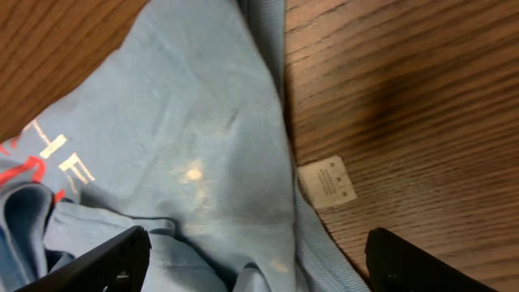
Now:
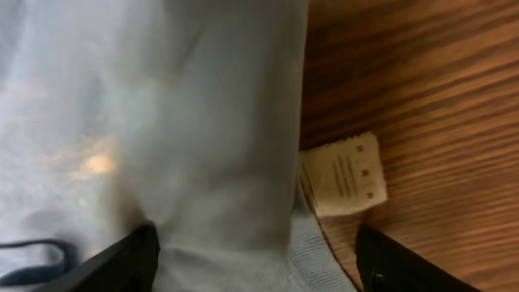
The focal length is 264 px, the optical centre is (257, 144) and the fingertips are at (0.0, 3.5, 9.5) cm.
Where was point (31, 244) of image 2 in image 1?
[159, 219]
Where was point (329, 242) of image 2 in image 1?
[326, 227]
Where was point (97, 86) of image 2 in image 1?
[193, 136]
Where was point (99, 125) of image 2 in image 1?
[194, 154]
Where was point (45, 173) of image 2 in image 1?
[168, 180]
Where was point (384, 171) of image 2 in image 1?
[351, 178]
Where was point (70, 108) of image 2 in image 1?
[181, 146]
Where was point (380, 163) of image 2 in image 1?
[347, 173]
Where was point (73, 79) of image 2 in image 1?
[183, 133]
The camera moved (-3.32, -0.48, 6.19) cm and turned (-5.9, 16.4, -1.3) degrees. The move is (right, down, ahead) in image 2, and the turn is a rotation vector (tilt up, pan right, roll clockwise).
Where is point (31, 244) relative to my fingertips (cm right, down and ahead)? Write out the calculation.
In image 1: (159, 219)
Lens distortion: small
With the camera's turn undone = (159, 219) rotated by (5.9, -16.4, 1.3) degrees = (62, 197)
Disparity in y = 197 - 244 = -47 px
Pixels from centre = 197 - 144 = 53 px
Depth = (focal length * move down - pixels from centre * move ahead) / disparity = (264 * (-0.48) - 53 * 6.19) / (-47) = (-126.72 - 328.07) / (-47) = -454.79 / (-47) = 9.7 cm
Right of the camera = (x - centre x) * depth / focal length = (31 - 257) * 9.7 / 264 = -8.3 cm
Down from the camera = (y - centre y) * depth / focal length = (244 - 144) * 9.7 / 264 = 3.7 cm
Offset = (right, down, depth) - fingertips = (-8.3, 3.7, 9.7) - (0.0, 3.5, 9.5) = (-8.3, 0.2, 0.2) cm
Would the fingertips close on that exact spot? no
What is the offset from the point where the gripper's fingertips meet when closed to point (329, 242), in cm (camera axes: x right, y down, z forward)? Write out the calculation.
In image 1: (326, 227)
Lens distortion: small
With the camera's turn undone = (326, 227) rotated by (5.9, -16.4, 1.3) degrees = (247, 196)
Disparity in x = 247 - 329 = -82 px
Pixels from centre = 247 - 257 = -10 px
Depth = (focal length * move right - pixels from centre * move ahead) / disparity = (264 * (-3.32) - (-10) * 6.19) / (-82) = (-876.48 - (-61.9)) / (-82) = -814.58 / (-82) = 9.9 cm
Right of the camera = (x - centre x) * depth / focal length = (329 - 257) * 9.9 / 264 = 2.7 cm
Down from the camera = (y - centre y) * depth / focal length = (242 - 144) * 9.9 / 264 = 3.7 cm
Offset = (right, down, depth) - fingertips = (2.7, 3.7, 9.9) - (0.0, 3.5, 9.5) = (2.7, 0.2, 0.4) cm
Would the fingertips close on that exact spot? maybe
